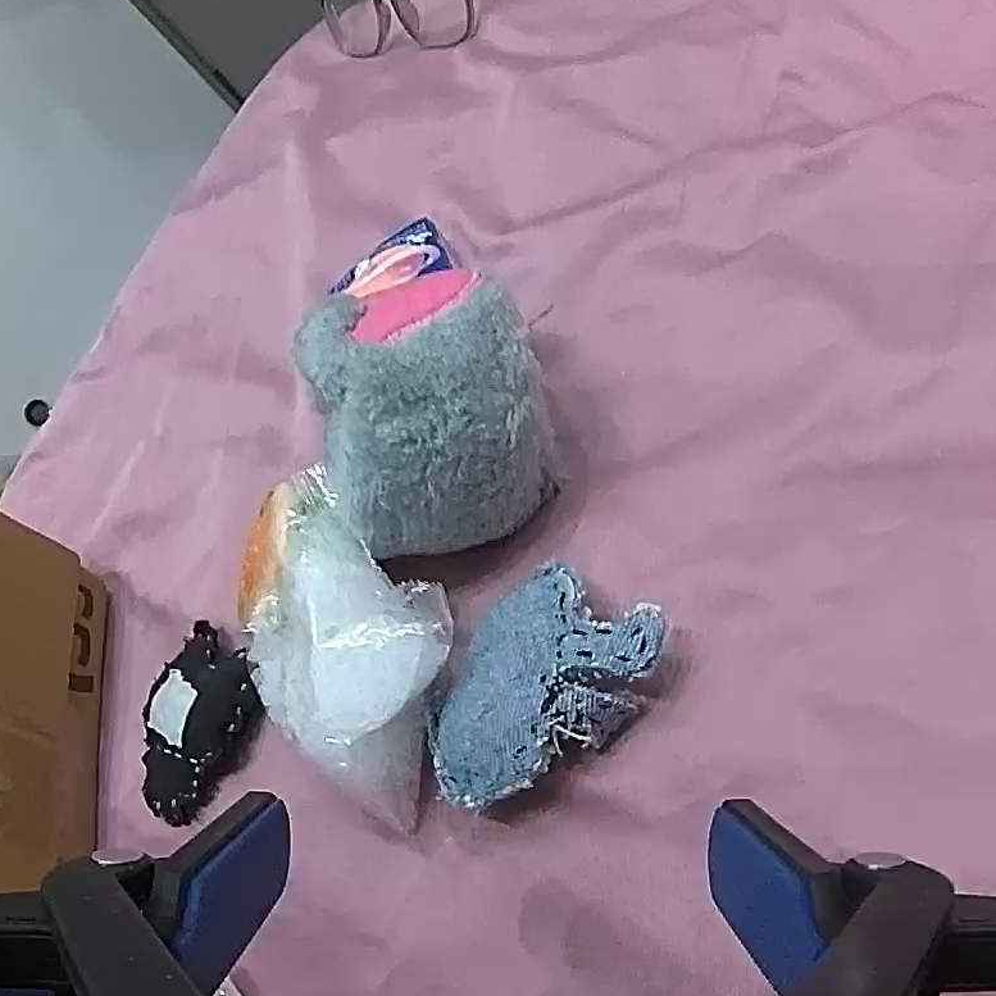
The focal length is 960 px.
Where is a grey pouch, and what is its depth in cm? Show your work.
Location: (449, 435)
Endpoints: (323, 424), (537, 356)
Span in the image = sqrt((537 - 323)**2 + (424 - 356)**2) = 225 px
Actual span ~ 5.8 cm
Distance = focal length * actual span / span in the image = 960 * 5.8 / 225 = 24.7 cm
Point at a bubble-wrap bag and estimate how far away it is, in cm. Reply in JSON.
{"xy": [345, 671], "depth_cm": 23.4}
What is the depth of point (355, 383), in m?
0.23
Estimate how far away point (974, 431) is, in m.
0.21
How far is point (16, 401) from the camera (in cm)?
133.9
